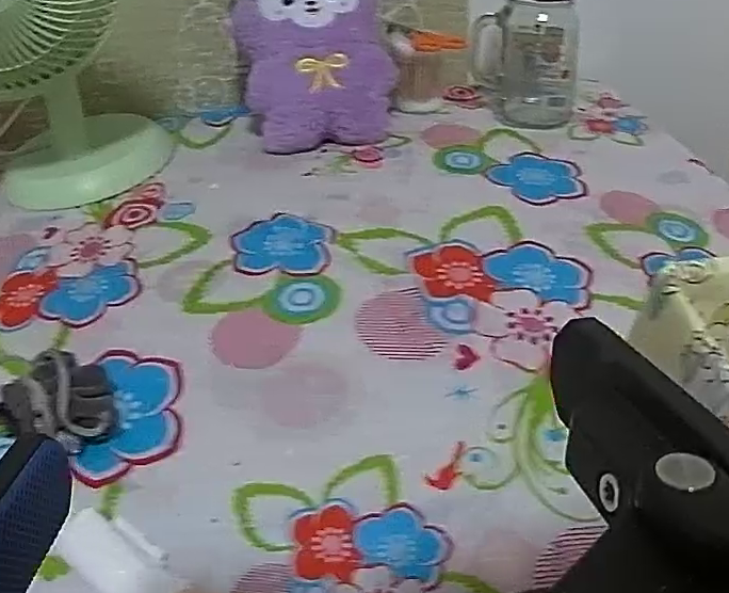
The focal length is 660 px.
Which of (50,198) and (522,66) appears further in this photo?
(522,66)

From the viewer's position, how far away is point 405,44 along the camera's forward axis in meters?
0.61

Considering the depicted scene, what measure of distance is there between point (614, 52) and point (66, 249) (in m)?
0.65

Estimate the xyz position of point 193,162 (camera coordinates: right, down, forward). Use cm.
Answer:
(-15.6, -12.1, 57.6)

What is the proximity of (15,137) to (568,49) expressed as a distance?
0.59 meters

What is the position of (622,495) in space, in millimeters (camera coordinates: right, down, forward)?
(32, 25, 74)

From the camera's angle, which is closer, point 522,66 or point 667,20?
point 522,66

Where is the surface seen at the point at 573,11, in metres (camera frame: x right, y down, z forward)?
(0.197, -0.260, 0.545)

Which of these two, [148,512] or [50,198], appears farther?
[50,198]

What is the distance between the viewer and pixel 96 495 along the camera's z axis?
28.8 cm

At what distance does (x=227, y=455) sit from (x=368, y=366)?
9.3 centimetres

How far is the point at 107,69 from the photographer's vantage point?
63.4 centimetres

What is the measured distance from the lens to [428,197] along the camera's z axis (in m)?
0.51

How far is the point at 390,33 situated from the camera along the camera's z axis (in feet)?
2.13

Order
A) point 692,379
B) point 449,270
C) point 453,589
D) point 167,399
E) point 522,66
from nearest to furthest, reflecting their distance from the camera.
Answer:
1. point 692,379
2. point 453,589
3. point 167,399
4. point 449,270
5. point 522,66

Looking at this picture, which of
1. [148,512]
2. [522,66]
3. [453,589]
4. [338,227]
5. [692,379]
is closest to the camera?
[692,379]

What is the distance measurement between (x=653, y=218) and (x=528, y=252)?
0.397 feet

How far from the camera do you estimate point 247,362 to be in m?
0.36

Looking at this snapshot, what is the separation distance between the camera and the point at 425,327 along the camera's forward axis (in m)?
0.38

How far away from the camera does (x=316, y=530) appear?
0.905 feet

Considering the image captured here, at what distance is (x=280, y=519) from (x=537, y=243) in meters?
0.27

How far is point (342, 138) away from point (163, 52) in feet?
0.76

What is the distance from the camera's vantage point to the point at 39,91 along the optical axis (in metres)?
0.45
